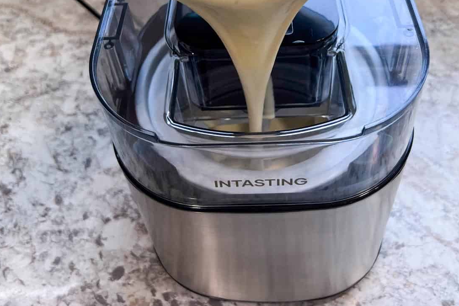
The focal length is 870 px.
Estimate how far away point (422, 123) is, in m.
0.635
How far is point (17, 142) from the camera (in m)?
0.642
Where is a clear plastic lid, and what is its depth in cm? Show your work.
Position in the image: (310, 93)
Edges: (105, 111), (424, 75)
Size in the image = sqrt((424 - 105)**2 + (111 - 75)**2) = 321 px
Real size ~ 20.3 cm
Distance from the camera = focal length * real size / size in the image = 870 * 20.3 / 321 = 55.0 cm
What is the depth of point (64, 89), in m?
0.675
